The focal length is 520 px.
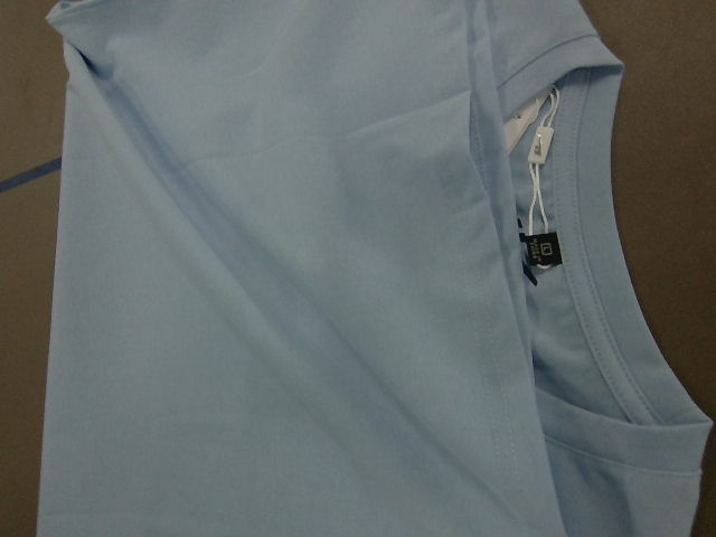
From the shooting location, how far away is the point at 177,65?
1.182ft

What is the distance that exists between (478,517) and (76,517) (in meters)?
0.247

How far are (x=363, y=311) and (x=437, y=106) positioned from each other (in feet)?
0.380

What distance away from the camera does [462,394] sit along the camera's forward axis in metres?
0.241

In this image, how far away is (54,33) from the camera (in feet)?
1.401

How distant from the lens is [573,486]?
0.715ft

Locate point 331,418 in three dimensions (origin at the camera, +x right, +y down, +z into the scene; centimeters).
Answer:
(-1.4, 7.8, 26.4)

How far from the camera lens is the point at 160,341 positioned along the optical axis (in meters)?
0.319

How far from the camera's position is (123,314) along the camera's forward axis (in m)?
0.334

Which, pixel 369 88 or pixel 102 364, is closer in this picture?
pixel 369 88

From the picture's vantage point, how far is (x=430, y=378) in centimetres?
24.8

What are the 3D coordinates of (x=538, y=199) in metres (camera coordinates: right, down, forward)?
(0.085, -0.032, 0.246)

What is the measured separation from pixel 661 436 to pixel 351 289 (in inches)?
6.00

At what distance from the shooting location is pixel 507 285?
24.4 centimetres

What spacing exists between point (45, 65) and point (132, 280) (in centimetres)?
22.3

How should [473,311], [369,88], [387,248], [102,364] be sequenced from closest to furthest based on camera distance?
[473,311]
[387,248]
[369,88]
[102,364]

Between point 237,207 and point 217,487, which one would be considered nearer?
point 217,487

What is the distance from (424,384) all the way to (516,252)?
3.02 inches

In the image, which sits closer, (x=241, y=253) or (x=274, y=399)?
(x=274, y=399)

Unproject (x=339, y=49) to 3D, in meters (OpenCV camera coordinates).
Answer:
(-0.012, -0.130, 0.309)

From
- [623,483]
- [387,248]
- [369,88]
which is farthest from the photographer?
[369,88]

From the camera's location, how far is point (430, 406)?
0.246 meters

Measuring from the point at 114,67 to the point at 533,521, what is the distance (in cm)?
40.0
